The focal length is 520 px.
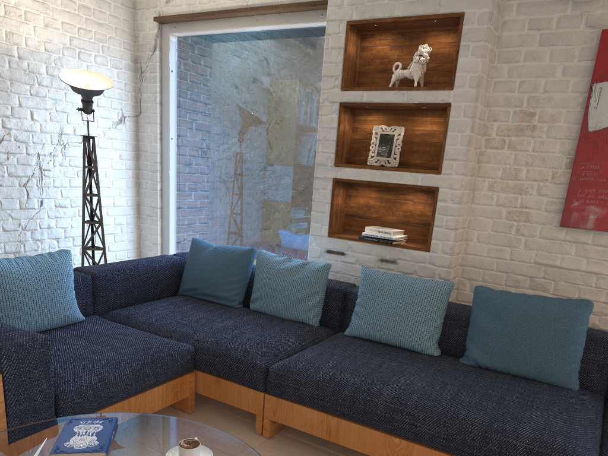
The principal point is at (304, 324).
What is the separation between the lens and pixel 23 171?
3.53 meters

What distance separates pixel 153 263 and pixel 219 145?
1.19 metres

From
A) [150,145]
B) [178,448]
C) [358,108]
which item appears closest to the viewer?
[178,448]

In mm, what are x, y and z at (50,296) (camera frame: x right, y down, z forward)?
(-1278, -141, 2606)

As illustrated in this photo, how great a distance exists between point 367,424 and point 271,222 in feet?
6.85

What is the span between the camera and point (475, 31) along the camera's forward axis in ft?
8.77

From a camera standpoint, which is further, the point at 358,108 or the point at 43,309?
the point at 358,108

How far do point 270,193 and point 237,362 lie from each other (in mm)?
1720

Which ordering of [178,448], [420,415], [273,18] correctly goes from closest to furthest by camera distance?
[178,448]
[420,415]
[273,18]

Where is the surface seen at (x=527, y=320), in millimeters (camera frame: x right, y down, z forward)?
(1056, -20, 2446)

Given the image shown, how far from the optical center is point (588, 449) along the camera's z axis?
1.91 meters

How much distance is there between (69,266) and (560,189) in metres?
2.65

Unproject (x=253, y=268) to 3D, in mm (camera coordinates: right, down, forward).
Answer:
(-340, -378, 3465)

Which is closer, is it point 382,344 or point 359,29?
point 382,344

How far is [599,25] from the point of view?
2.54 meters

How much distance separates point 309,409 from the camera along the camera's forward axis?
2422mm

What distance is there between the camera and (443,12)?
8.97 ft

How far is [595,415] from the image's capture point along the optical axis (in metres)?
2.22

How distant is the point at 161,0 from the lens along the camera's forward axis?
12.7 ft

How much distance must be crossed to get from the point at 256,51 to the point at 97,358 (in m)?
2.53

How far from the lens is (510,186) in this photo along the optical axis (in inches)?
114

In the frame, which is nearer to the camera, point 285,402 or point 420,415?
point 420,415

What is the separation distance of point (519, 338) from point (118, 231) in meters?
3.28
